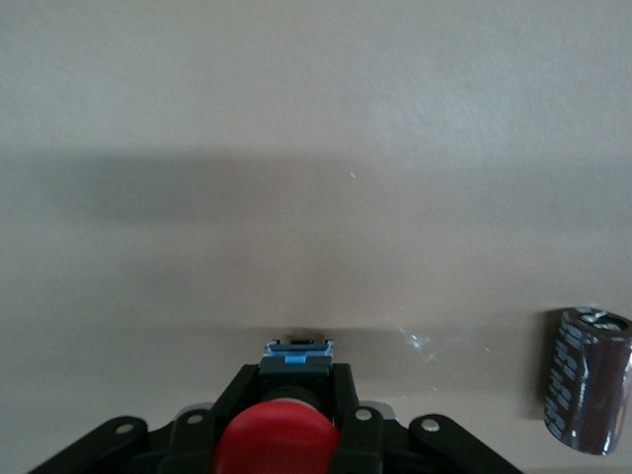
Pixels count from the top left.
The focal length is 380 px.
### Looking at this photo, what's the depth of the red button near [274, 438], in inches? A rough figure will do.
The depth is 4 in.

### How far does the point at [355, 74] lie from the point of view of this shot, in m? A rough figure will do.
Estimated at 0.16 m.

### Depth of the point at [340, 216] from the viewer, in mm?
The point at [340, 216] sits about 176 mm away.

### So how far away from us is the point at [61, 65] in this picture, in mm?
159 mm or so.

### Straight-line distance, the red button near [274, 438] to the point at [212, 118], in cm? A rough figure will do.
Straight line: 13 cm.

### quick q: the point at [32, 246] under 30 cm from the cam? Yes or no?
yes

